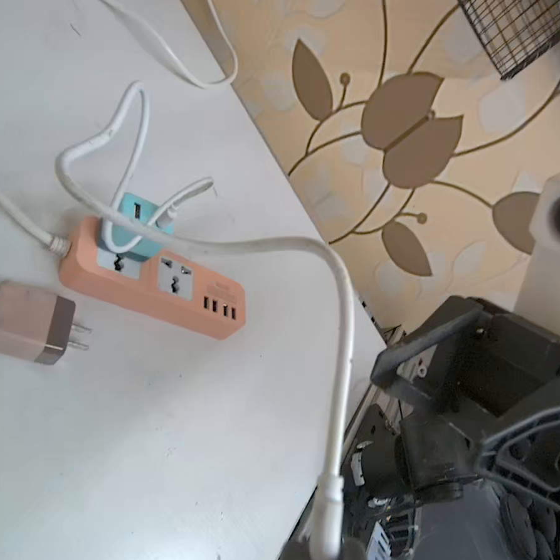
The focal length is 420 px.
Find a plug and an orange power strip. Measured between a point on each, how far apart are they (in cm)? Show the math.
Plug: at (26, 324), depth ≈ 27.0 cm
Orange power strip: at (168, 288), depth ≈ 35.6 cm
Offset in the image plane ≈ 6.7 cm
Depth offset = 35.6 − 27.0 = 8.6 cm
Straight-line distance = √(offset in the image plane² + depth offset²) = √(6.7² + 8.6²) = 10.9 cm
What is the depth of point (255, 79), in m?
0.690
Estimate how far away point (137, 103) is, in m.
0.457
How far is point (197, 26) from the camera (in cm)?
61.6
